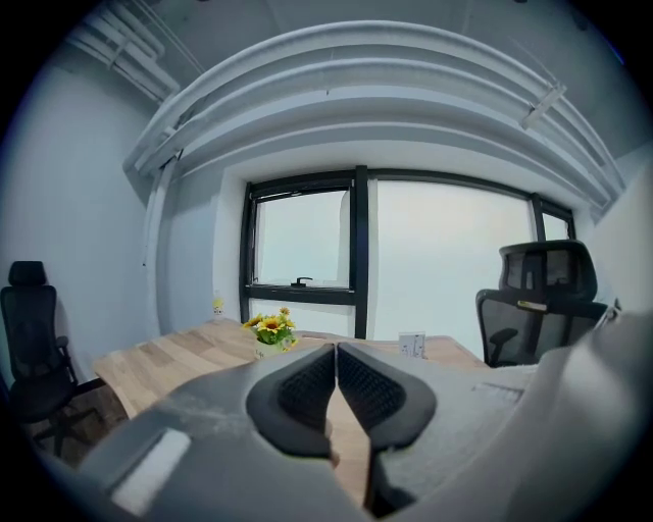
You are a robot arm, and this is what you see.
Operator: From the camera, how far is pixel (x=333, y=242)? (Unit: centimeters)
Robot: I'd estimate 106 cm.
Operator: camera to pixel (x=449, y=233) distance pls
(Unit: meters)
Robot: 0.91 m or so.
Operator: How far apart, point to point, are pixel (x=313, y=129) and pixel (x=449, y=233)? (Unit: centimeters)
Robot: Around 112 cm.
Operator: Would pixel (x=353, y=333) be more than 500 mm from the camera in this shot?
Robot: Yes.
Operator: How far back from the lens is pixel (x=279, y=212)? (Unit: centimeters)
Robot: 113 cm or so.
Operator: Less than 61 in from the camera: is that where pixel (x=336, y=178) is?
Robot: Yes.
